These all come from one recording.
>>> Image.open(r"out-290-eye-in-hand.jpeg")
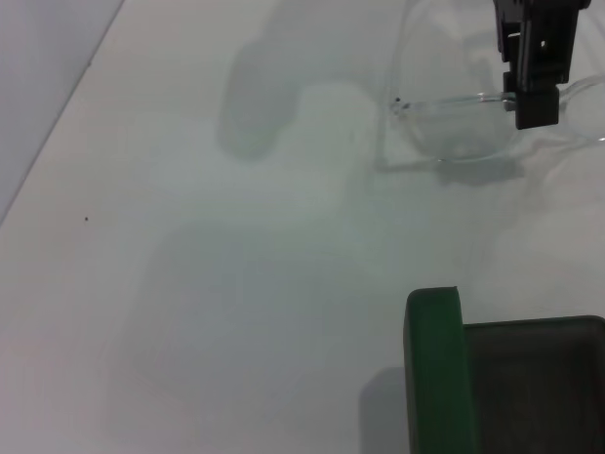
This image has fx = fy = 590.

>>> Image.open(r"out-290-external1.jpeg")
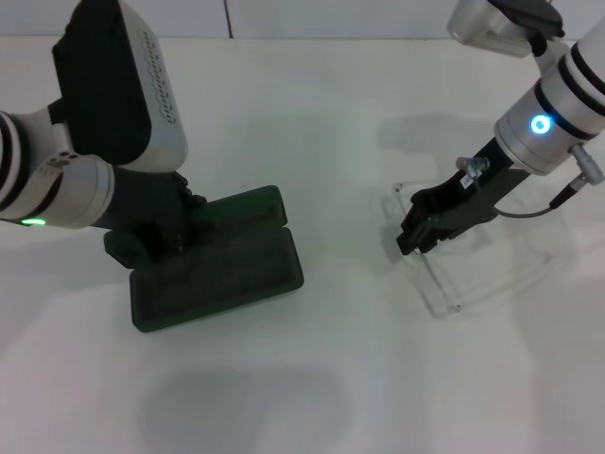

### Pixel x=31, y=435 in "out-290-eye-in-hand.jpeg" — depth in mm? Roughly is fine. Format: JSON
{"answer_mm": 304}

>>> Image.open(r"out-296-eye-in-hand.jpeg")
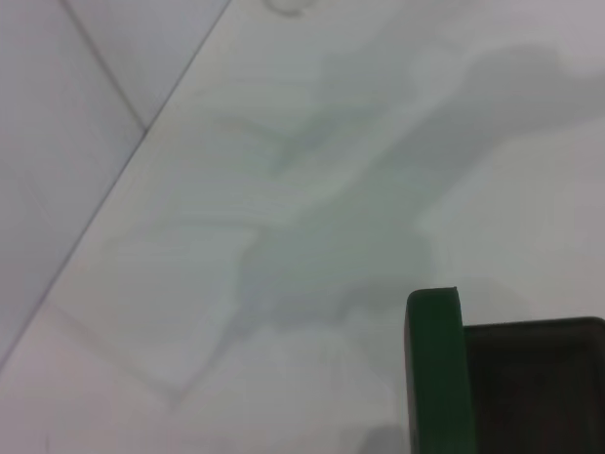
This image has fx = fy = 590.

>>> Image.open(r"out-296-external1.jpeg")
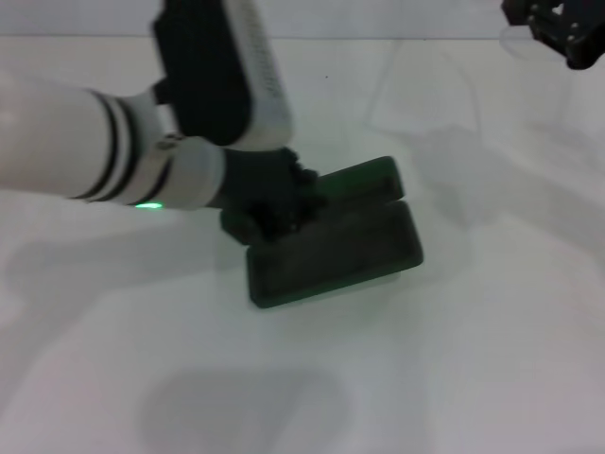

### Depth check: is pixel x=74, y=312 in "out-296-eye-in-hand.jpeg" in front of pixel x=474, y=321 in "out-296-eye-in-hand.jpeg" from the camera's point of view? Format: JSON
{"answer": false}

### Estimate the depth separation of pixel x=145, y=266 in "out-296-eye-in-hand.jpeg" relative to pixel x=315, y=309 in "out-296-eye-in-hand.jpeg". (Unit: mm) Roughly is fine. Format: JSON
{"answer_mm": 64}

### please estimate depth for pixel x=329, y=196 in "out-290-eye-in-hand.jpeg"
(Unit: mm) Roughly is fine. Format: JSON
{"answer_mm": 316}

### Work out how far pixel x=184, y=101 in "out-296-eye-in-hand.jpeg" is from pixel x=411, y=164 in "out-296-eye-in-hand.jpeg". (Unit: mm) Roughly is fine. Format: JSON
{"answer_mm": 237}

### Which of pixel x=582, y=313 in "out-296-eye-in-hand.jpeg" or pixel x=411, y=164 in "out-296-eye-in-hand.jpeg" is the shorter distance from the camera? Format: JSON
{"answer": "pixel x=582, y=313 in \"out-296-eye-in-hand.jpeg\""}

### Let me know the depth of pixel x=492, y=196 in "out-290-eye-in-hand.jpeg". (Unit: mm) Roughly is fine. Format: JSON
{"answer_mm": 287}

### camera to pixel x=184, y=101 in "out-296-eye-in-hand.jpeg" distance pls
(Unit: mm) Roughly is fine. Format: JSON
{"answer_mm": 543}

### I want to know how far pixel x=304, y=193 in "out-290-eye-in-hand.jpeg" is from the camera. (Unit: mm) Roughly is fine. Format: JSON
{"answer_mm": 322}

